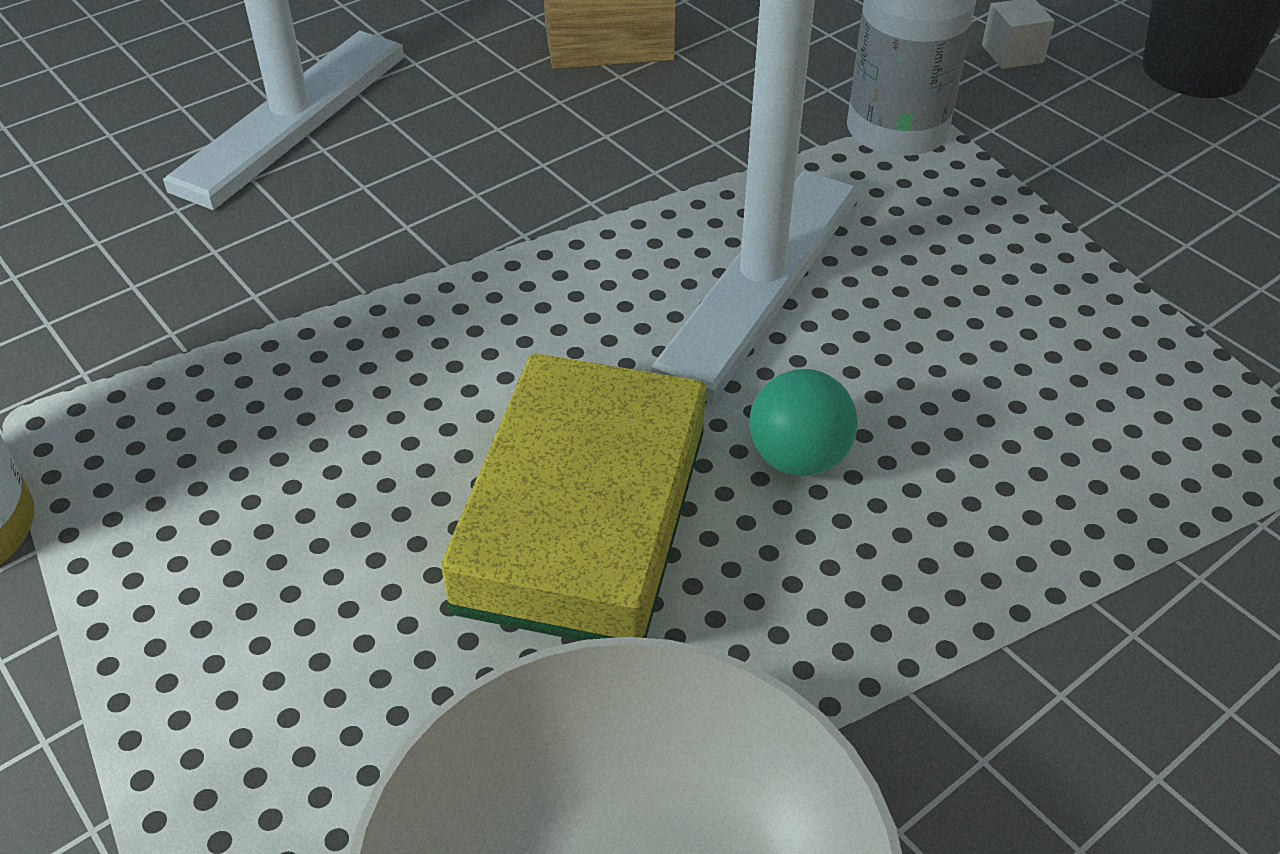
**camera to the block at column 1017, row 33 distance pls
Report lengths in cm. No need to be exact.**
73

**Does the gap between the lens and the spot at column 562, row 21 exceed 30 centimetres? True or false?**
True

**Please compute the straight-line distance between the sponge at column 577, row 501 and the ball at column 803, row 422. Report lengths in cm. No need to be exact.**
9

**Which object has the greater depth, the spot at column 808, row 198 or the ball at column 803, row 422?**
spot at column 808, row 198

